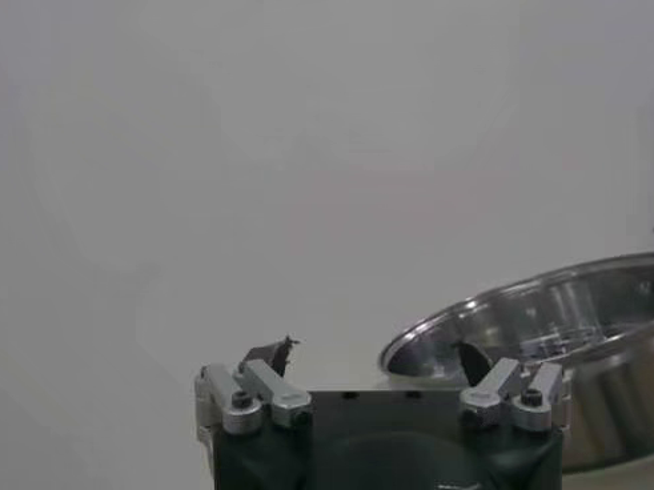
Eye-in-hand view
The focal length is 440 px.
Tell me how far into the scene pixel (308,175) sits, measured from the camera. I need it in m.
0.683 m
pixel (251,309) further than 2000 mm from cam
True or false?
false
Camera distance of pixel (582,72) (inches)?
31.7 in
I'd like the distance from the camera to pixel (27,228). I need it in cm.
61.3 cm
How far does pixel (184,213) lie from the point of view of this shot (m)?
0.647 m
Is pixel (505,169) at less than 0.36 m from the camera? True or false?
false
